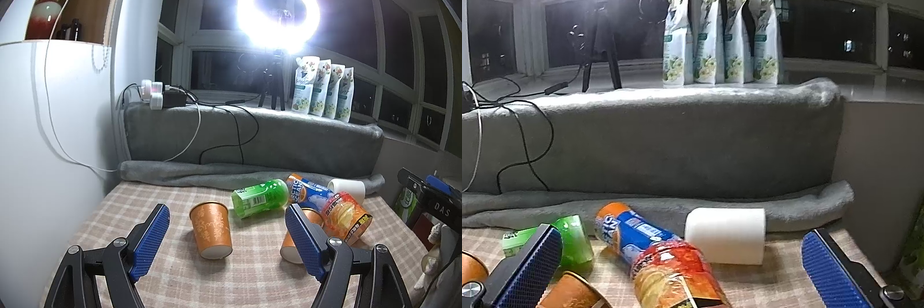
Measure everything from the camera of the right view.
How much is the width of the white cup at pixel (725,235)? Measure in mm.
Maybe 97mm.
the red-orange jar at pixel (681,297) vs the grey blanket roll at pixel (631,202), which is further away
The grey blanket roll lies farther out.
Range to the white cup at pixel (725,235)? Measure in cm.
I'd say 32.9cm.
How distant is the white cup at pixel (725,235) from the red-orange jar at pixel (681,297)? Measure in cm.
roughly 12.3cm
